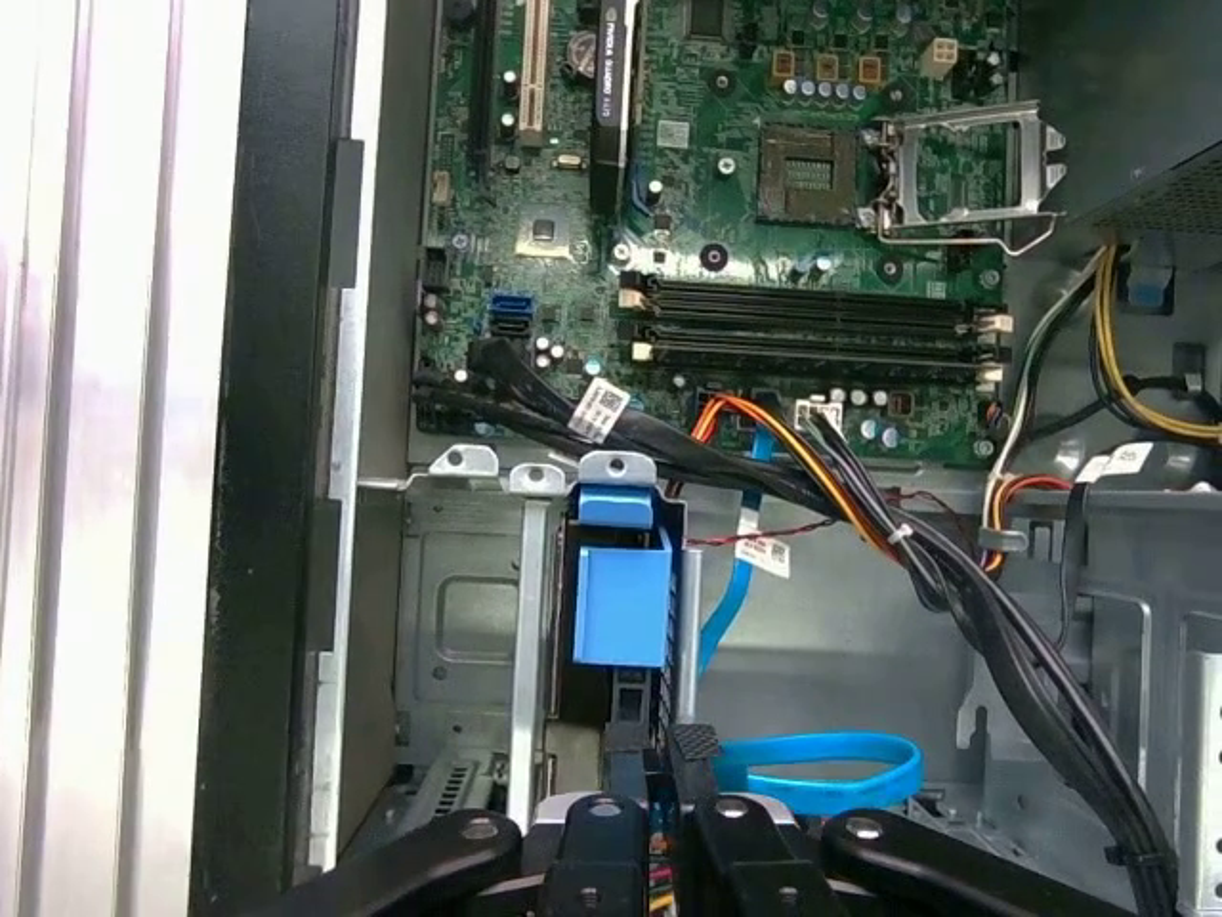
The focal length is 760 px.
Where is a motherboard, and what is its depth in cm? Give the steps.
Pixel: (659, 172)
Edge pixels: (425, 230), (971, 233)
Size in the image = sqrt((971 - 425)**2 + (233 - 230)**2) = 546 px
Physical size ~ 22.4 cm
Depth = focal length * physical size / size in the image = 760 * 22.4 / 546 = 31.2 cm
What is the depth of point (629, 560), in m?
0.171
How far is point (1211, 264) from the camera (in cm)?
32.6
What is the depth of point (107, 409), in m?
0.324
